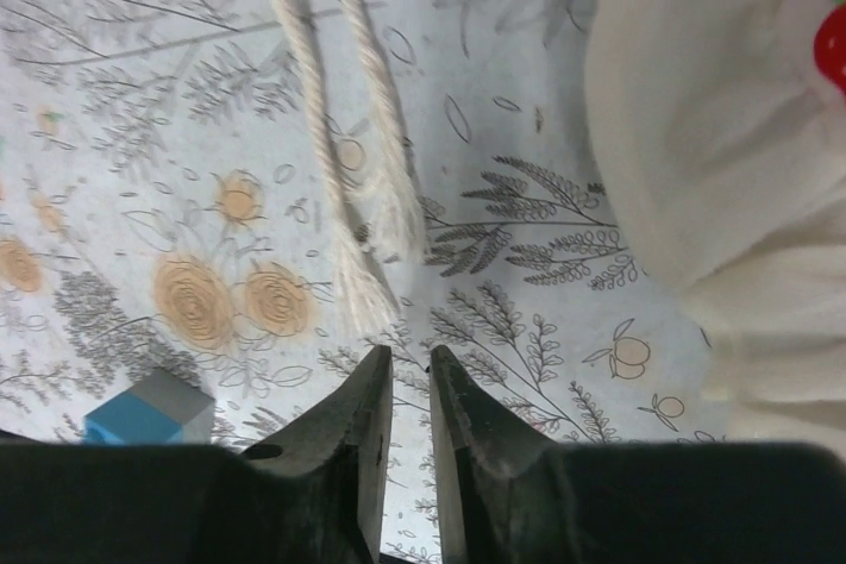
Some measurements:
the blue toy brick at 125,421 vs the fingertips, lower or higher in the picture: lower
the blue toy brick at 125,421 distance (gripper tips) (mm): 127
